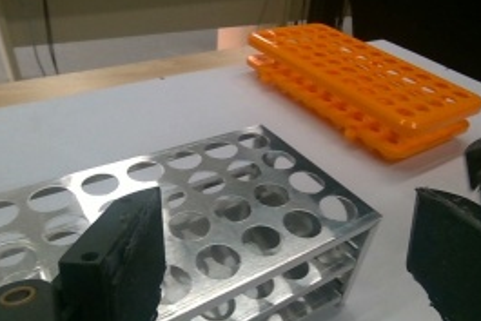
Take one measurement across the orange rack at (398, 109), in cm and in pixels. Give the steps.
Actual size ≈ 24.2 cm
Edge pixels: (250, 41), (452, 136)
Size in the image = √((452 - 250)² + (136 - 41)²) = 223 px
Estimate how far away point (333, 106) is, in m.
0.40
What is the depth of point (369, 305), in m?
0.24
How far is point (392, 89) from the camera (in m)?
0.38
